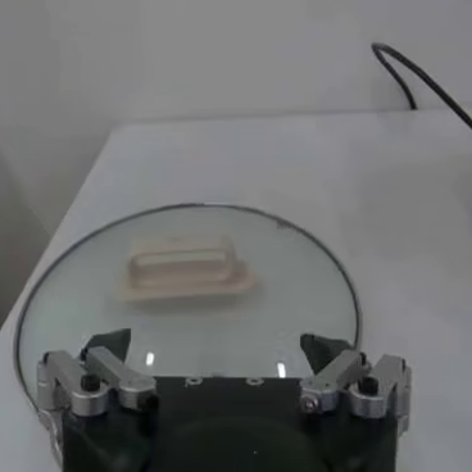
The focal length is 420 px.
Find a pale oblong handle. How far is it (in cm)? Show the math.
Position in the image: (180, 271)
Edge pixels: (124, 272), (245, 263)
Span in the image = √((245 − 124)² + (272 − 263)²) = 121 px
Actual span ≈ 9.6 cm
Distance = focal length × actual span ÷ span in the image = 420 × 9.6 ÷ 121 = 33.3 cm
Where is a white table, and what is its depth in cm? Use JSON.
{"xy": [398, 230], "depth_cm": 41.5}
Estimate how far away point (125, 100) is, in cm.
65.0
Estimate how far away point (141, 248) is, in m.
0.32
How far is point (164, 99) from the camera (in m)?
0.64
